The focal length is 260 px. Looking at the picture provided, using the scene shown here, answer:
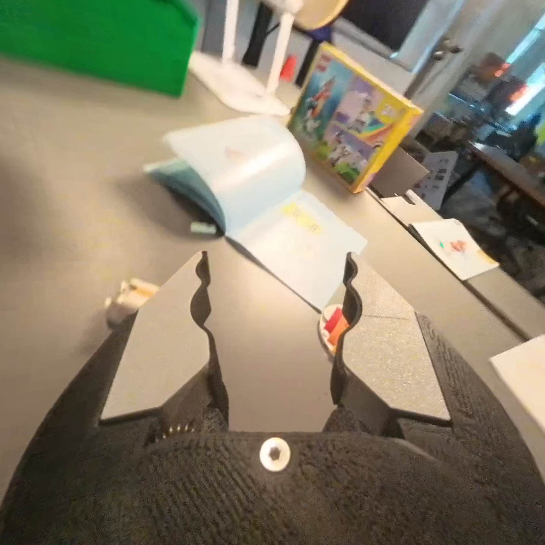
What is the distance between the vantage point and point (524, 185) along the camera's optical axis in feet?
5.586

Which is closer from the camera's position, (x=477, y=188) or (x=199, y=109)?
(x=199, y=109)

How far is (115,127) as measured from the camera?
1.032 feet

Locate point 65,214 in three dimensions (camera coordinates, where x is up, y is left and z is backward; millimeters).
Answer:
(47, 170, -216)

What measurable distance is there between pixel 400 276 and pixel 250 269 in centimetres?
21.4

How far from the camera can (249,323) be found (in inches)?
8.47

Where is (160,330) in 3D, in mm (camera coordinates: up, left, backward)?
(-19, 36, -84)

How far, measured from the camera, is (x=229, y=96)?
50.1 centimetres

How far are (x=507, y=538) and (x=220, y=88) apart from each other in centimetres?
63.4

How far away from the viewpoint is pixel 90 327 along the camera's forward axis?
17.1 cm

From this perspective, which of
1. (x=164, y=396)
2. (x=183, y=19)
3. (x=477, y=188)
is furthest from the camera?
(x=477, y=188)

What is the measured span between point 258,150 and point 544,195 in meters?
2.361

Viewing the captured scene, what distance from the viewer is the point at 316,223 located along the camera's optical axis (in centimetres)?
34.4

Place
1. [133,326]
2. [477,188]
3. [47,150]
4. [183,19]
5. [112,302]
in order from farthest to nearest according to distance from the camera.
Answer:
[477,188]
[183,19]
[47,150]
[112,302]
[133,326]

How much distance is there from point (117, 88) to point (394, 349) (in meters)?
0.482

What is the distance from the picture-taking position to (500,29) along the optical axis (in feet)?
12.199

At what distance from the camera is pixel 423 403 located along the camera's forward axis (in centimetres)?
6.2

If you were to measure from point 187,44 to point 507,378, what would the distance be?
58.9 centimetres

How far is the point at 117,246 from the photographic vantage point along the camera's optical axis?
0.215 meters

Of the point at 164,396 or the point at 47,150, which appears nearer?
the point at 164,396

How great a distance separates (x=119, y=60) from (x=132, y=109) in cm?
7.0

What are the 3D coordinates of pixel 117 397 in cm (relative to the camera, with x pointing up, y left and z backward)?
(-3.1, 3.8, -6.5)

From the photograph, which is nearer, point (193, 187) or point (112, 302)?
point (112, 302)
